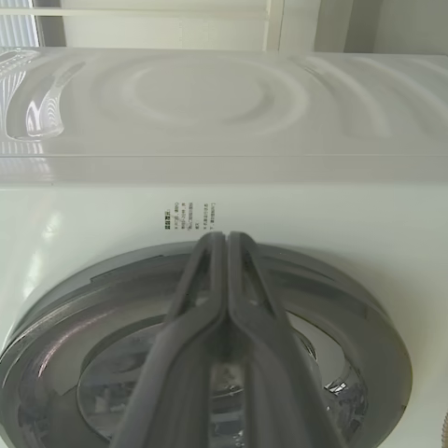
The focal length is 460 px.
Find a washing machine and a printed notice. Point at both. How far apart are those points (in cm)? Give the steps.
Washing machine: pixel (17, 198), depth ≈ 40.9 cm
Printed notice: pixel (191, 215), depth ≈ 42.2 cm
Offset across the image ≈ 15.6 cm
Depth offset = 42.2 - 40.9 = 1.3 cm
Distance = sqrt(offset across the image^2 + depth offset^2) = sqrt(15.6^2 + 1.3^2) = 15.7 cm
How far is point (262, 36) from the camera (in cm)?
128.4
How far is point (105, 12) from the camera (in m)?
1.225
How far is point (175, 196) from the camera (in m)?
0.417
